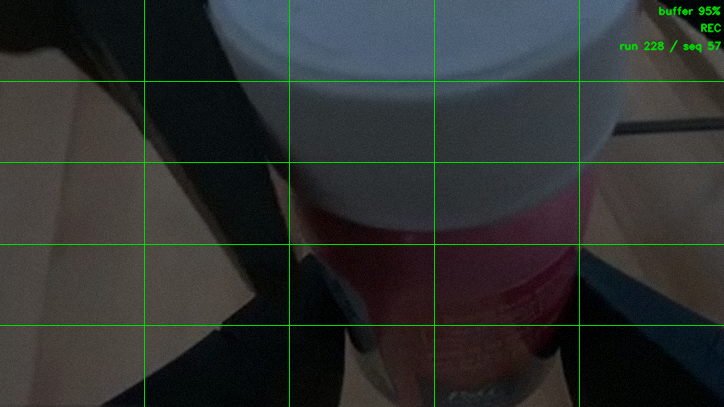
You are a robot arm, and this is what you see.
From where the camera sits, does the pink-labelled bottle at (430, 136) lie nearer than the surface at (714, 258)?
yes
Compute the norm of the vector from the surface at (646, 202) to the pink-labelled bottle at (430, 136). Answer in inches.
It comes to 17.2 inches.
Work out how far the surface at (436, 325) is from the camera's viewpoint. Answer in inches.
I'd say 2.9 inches.
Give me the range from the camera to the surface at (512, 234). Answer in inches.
Close to 2.4 inches.
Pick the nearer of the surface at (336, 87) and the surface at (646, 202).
The surface at (336, 87) is closer to the camera.
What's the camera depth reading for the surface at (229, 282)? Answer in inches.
Roughly 14.5 inches from the viewpoint.
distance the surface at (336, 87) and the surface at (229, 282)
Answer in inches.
It comes to 13.1 inches.
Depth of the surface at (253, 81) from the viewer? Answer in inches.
2.1 inches or so.
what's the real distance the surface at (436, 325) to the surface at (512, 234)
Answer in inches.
Around 0.7 inches.
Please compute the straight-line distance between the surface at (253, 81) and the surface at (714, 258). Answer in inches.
Straight line: 17.2 inches.
